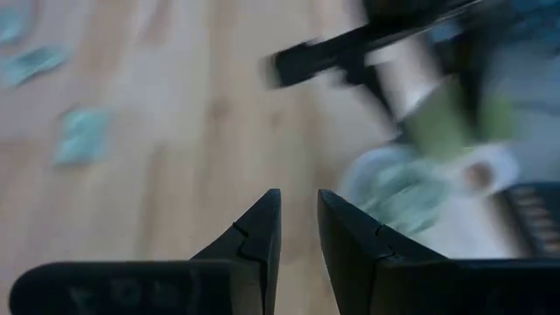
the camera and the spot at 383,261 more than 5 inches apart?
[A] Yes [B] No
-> B
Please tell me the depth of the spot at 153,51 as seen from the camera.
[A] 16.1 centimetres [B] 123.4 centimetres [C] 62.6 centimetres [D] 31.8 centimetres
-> D
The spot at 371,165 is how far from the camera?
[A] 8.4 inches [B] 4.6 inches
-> A
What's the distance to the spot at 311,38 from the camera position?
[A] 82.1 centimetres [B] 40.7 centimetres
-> B
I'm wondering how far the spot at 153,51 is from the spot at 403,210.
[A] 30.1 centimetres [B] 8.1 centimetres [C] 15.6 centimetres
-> A
